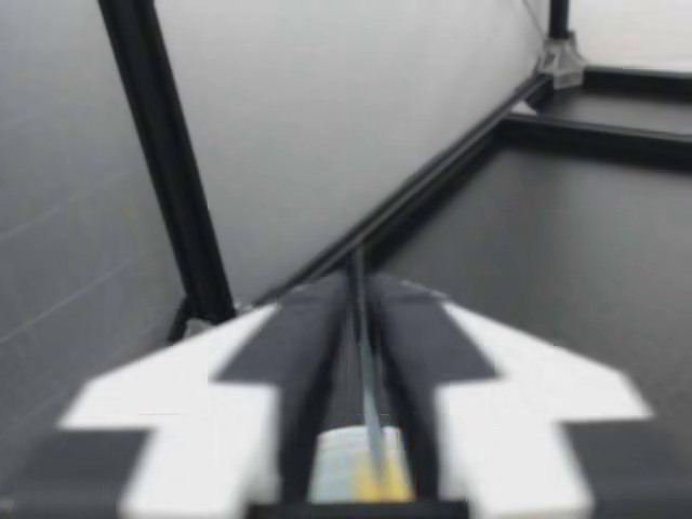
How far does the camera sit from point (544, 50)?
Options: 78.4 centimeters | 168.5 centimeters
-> 78.4 centimeters
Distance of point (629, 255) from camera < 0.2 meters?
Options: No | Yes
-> No
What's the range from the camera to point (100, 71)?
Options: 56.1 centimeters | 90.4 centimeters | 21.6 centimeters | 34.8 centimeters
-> 34.8 centimeters
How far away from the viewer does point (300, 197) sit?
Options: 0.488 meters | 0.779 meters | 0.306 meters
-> 0.488 meters
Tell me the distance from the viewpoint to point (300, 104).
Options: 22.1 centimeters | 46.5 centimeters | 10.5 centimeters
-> 46.5 centimeters
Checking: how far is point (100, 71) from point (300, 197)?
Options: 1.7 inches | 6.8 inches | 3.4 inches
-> 6.8 inches
